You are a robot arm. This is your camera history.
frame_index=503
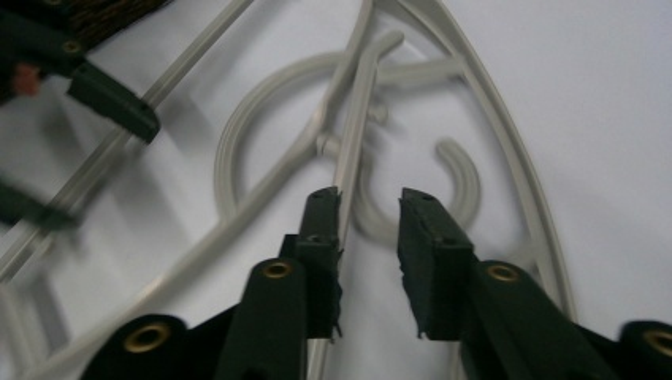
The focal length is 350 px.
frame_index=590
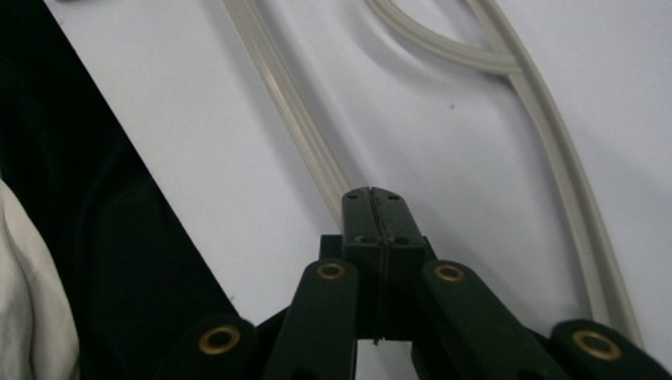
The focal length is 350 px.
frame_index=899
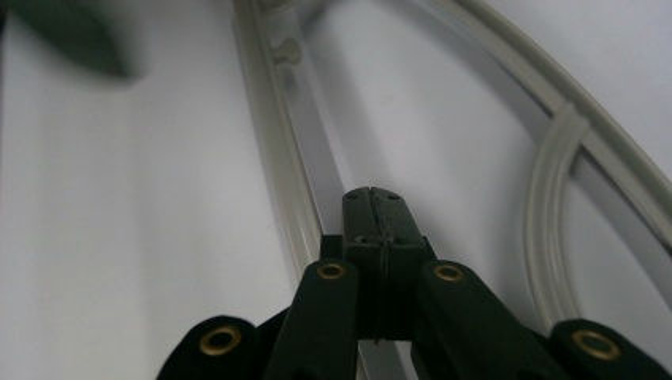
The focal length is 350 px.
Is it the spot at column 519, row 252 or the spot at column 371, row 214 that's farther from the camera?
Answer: That would be the spot at column 519, row 252.
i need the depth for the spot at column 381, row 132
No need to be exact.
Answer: Maybe 17 centimetres.
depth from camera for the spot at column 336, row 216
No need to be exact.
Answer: Depth: 16 centimetres.
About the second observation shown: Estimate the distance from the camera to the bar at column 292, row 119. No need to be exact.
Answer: It's about 15 centimetres away.
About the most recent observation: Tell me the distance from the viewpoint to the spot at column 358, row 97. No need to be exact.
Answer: Somewhere near 18 centimetres.
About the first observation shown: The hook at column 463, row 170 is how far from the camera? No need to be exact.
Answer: Around 17 centimetres.
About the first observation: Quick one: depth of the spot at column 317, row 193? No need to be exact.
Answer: I'd estimate 10 centimetres.
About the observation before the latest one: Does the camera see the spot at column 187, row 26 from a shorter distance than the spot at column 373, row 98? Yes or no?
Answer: No.
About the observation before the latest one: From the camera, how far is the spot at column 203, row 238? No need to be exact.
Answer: Roughly 14 centimetres from the viewpoint.
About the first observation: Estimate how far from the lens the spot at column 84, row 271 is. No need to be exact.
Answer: 18 centimetres.
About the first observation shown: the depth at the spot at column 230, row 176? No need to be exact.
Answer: Somewhere near 18 centimetres.
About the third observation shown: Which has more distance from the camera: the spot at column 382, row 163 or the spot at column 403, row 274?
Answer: The spot at column 382, row 163 lies farther out.
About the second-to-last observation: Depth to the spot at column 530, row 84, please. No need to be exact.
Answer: 14 centimetres.
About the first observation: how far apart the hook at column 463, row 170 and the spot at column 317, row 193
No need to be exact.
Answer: Somewhere around 9 centimetres.
